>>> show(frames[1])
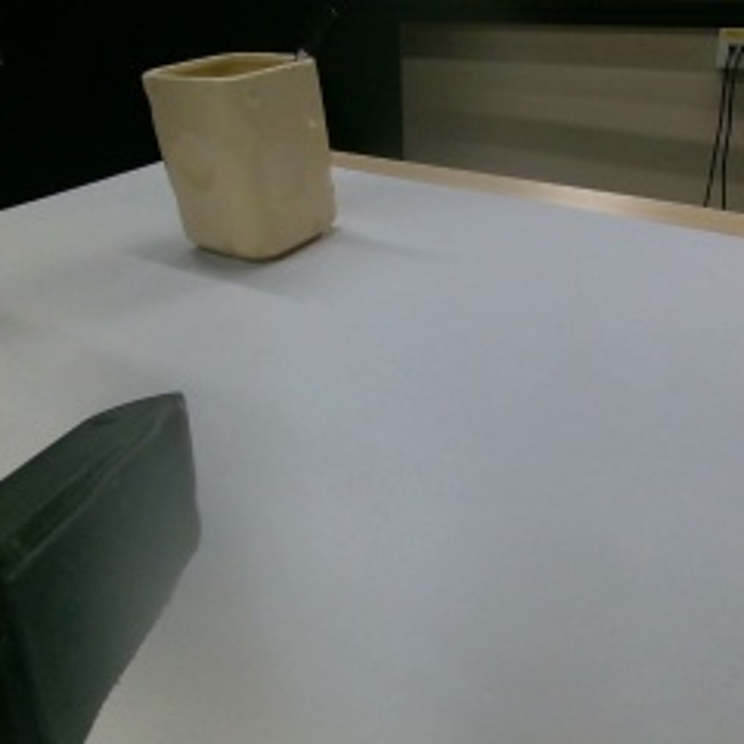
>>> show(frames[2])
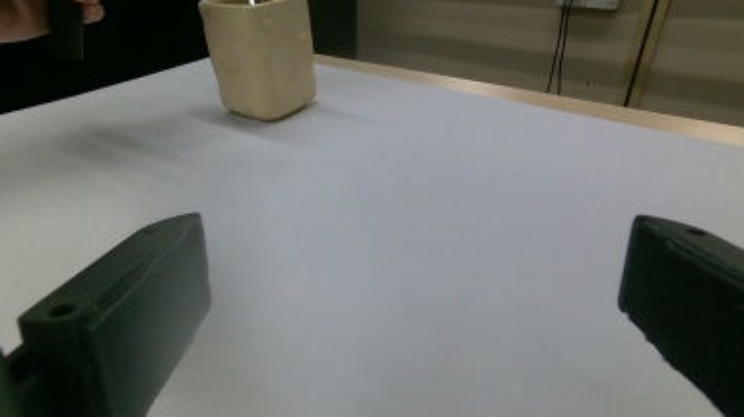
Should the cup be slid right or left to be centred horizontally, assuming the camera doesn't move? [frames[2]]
right
